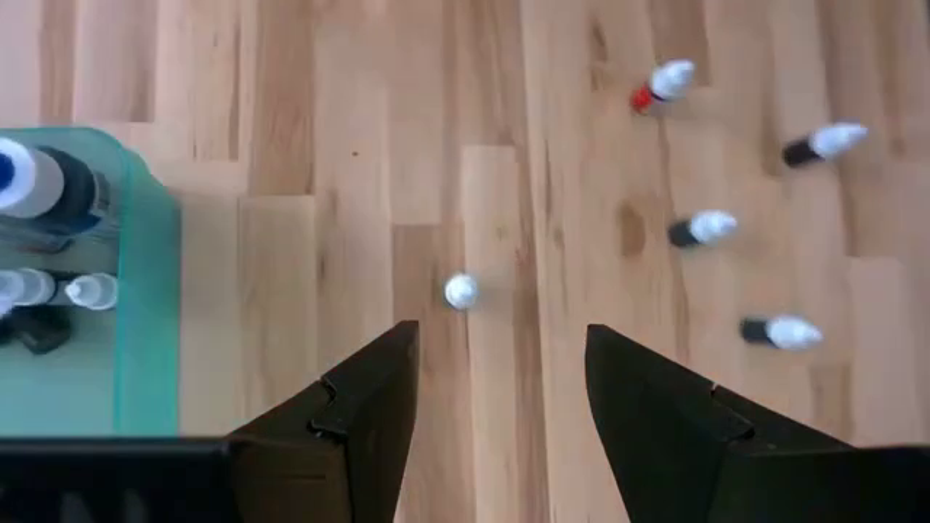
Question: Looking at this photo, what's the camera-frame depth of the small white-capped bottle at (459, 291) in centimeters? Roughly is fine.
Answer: 24

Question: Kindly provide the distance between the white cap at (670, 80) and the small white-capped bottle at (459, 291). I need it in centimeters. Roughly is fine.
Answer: 18

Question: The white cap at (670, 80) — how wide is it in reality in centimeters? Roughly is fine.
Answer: 2

